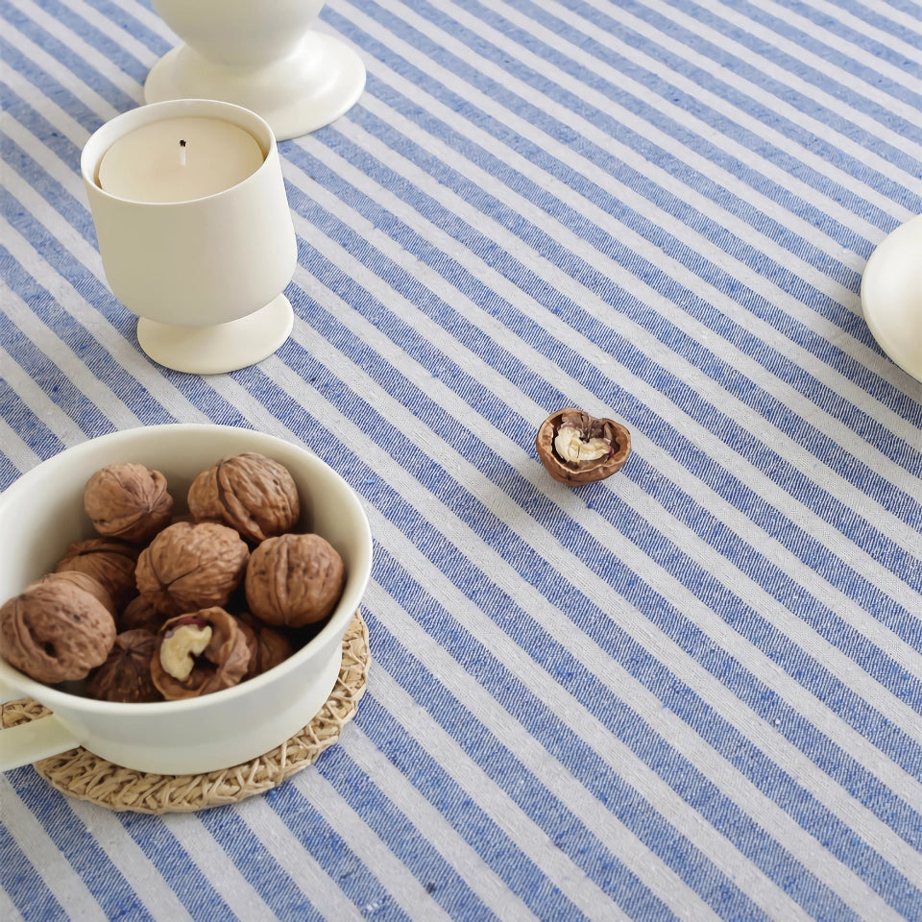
the walnut located at (191, 567) breadth (millimeters) = 36
the shelled walnut half located at (581, 447) breadth (millimeters) = 35
the white candle holder located at (199, 253) breadth (millimeters) = 72
the white ceramic base located at (271, 84) measured length (millimeters) = 99
depth to the white candle wax located at (179, 160) (millimeters) = 600
